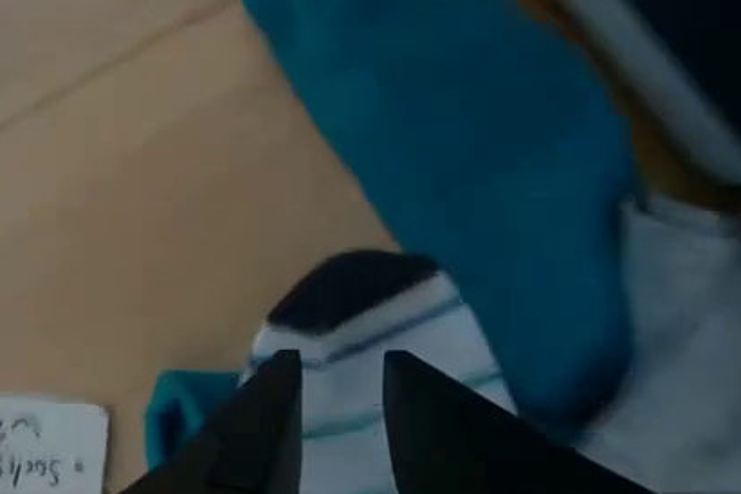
If the teal sock at pixel (467, 141) and the white striped sock at pixel (339, 466) swapped places, on which side of the white striped sock at pixel (339, 466) would the teal sock at pixel (467, 141) then be in the image, left or right?
left
Putting the teal sock at pixel (467, 141) into the spot the white striped sock at pixel (339, 466) currently occupies means moving it which way in the image, right or left?
left
